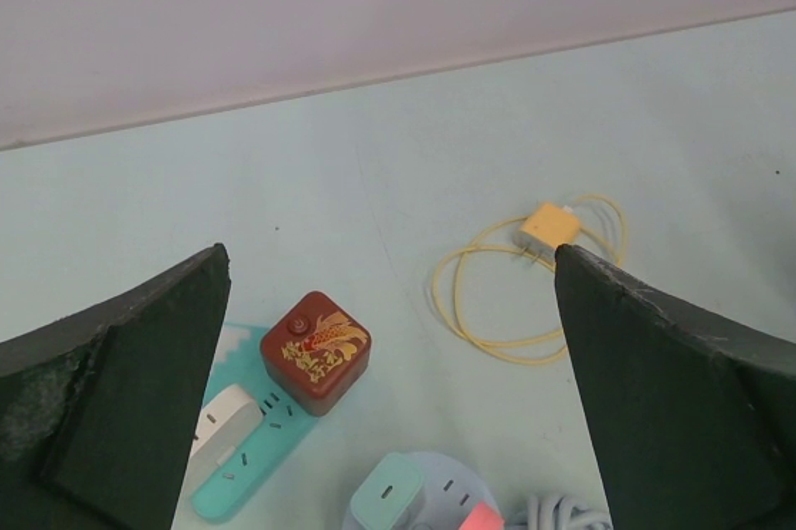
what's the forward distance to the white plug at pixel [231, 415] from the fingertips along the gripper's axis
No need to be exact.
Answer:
It's 3 cm.
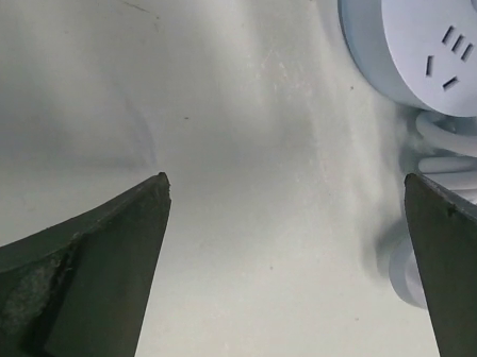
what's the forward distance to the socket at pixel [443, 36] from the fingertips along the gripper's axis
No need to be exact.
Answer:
It's 5 cm.
